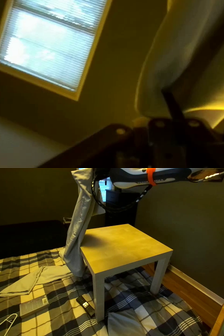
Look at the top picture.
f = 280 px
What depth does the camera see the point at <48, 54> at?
Maybe 244.0 cm.
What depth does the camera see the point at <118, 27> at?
Maybe 228.5 cm.
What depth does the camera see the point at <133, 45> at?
Maybe 228.8 cm.
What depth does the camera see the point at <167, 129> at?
Maybe 12.5 cm.
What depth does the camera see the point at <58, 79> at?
Maybe 246.9 cm.
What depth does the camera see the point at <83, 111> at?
Maybe 248.0 cm.
